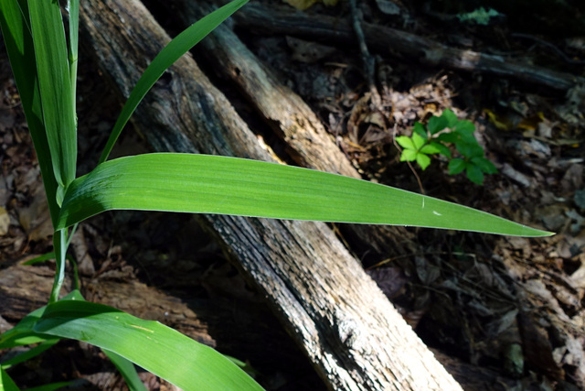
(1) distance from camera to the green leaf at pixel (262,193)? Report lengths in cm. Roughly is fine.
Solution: Around 19 cm
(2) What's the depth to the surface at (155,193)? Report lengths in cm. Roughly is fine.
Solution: Around 20 cm
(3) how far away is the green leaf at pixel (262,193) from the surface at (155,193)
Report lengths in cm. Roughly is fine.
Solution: Around 4 cm
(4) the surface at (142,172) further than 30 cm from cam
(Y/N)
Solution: N
